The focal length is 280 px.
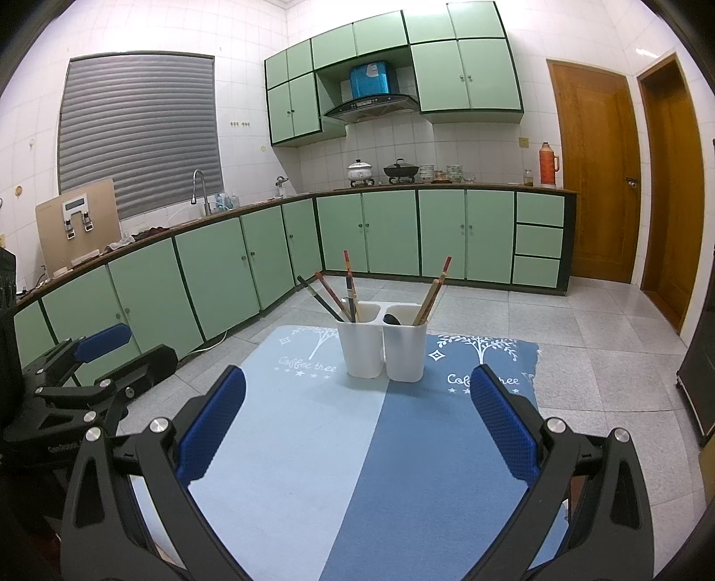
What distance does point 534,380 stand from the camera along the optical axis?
1015 mm

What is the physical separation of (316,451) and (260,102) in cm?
296.6

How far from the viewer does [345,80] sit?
216.8 cm

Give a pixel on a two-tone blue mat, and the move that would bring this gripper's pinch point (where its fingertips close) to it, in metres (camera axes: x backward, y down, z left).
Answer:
(349, 456), offset (-0.202, 0.191, 0.014)

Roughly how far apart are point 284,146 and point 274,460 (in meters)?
2.929

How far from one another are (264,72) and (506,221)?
108.97 inches

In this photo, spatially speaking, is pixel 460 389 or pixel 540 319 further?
pixel 540 319

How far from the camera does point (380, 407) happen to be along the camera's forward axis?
414 mm

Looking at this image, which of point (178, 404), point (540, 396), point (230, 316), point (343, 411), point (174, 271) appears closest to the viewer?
point (343, 411)

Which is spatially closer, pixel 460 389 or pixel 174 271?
pixel 460 389

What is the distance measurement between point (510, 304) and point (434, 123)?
1.662m

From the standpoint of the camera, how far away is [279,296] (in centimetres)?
207.0

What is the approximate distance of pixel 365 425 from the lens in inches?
15.06

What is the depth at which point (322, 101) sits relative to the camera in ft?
6.780

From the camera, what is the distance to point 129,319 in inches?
41.81

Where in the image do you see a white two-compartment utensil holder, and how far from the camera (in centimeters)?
(382, 351), 47.4 centimeters

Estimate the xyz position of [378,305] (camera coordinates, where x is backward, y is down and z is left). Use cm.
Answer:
(-48.1, 2.3, -3.6)

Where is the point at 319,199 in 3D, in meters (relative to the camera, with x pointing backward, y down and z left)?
(-2.328, -0.824, 0.347)

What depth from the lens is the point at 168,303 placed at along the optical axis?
1.279 m
